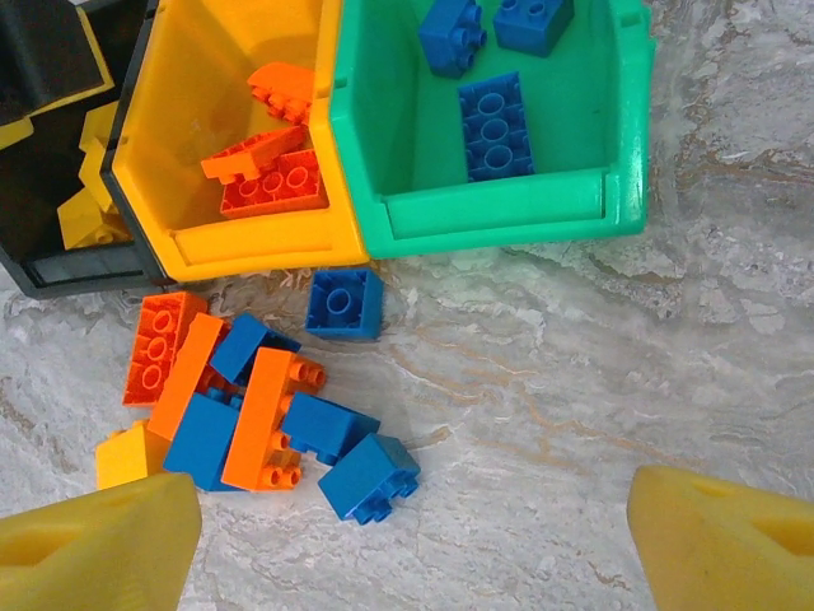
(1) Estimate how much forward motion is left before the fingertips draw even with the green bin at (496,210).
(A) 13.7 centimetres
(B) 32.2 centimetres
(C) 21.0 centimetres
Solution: (A)
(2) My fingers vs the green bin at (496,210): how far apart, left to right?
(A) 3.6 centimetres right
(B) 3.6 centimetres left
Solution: (A)
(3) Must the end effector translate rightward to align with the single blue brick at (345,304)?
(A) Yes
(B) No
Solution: (B)
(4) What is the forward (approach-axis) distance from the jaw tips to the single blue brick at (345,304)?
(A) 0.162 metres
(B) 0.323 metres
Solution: (A)
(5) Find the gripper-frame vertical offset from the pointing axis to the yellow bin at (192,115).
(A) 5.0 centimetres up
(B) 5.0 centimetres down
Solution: (A)
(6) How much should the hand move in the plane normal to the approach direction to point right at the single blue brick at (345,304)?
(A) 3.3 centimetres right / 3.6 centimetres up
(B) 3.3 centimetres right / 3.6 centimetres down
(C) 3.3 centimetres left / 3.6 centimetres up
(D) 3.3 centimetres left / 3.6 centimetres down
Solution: (D)
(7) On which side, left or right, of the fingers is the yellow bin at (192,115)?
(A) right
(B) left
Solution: (B)
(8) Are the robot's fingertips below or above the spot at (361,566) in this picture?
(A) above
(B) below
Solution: (A)
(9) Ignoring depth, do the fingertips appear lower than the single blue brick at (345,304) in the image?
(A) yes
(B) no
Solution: (A)
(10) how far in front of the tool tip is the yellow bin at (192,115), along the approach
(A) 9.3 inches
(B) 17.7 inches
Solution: (A)
